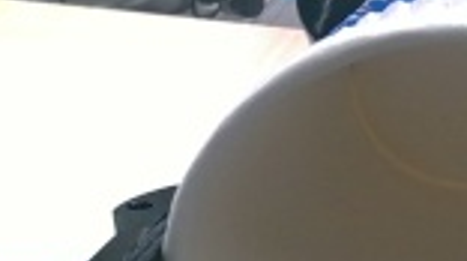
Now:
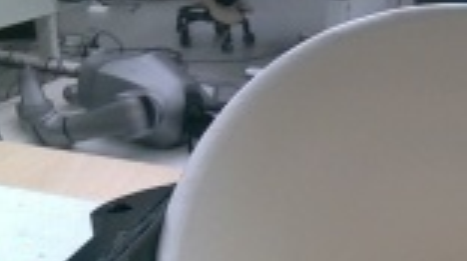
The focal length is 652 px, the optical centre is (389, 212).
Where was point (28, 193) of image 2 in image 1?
[29, 49]
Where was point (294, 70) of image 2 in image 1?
moved
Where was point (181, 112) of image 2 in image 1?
out of view
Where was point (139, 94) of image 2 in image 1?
out of view
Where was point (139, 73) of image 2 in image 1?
out of view
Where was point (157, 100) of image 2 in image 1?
out of view
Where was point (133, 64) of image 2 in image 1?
out of view
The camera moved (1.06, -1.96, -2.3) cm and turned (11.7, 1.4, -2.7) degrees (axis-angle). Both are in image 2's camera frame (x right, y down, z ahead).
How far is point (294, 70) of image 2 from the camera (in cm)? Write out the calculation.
Same point in image 1: it moved, so can't triangulate
Estimated depth: about 9.1 cm
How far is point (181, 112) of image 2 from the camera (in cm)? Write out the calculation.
Same point in image 1: out of view, so can't triangulate
Estimated depth: about 196.6 cm
